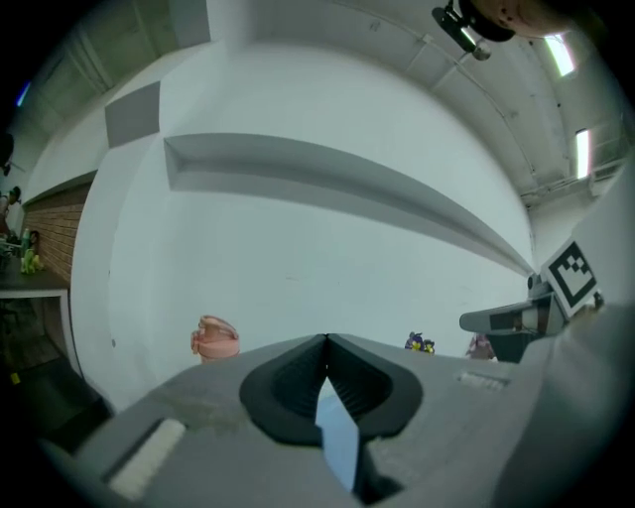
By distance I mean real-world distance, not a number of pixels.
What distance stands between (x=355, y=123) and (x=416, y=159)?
1.000 feet

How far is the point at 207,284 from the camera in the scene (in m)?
0.44

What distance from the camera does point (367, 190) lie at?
62.6cm

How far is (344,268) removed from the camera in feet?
1.84

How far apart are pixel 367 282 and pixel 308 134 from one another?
0.58m

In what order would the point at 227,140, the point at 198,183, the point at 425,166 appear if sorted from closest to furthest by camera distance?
the point at 227,140, the point at 198,183, the point at 425,166

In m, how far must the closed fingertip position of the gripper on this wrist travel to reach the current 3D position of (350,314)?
0.48

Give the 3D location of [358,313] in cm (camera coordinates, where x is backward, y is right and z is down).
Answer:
(-55.1, 14.5, 22.1)

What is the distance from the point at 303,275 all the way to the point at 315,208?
0.26 metres

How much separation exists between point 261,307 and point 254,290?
0.06 meters

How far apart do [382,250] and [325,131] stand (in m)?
0.51

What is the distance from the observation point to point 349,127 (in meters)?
0.46

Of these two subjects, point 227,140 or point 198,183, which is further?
point 198,183

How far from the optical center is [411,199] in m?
0.65

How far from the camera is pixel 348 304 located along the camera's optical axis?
0.55m

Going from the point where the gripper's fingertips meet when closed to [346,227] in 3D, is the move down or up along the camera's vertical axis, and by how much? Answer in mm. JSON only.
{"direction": "up", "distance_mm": 167}

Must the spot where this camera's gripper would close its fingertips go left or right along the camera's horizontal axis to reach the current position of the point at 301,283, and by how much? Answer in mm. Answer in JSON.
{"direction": "left", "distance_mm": 79}

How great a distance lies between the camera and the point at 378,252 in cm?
60.2

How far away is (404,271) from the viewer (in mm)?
623

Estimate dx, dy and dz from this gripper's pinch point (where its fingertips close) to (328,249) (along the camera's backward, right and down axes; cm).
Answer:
(-44.5, 2.1, -7.9)

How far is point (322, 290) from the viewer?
0.53m

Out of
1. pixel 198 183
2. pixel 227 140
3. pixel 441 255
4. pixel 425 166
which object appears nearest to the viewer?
pixel 227 140

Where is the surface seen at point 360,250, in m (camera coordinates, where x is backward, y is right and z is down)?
(-0.584, 0.157, -0.023)

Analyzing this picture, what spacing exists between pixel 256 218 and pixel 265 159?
0.24 meters

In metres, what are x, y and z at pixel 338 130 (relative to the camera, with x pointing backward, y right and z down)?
(-0.446, 0.064, -0.459)

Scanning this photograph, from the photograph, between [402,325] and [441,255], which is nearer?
[402,325]

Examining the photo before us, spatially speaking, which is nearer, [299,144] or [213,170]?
[299,144]
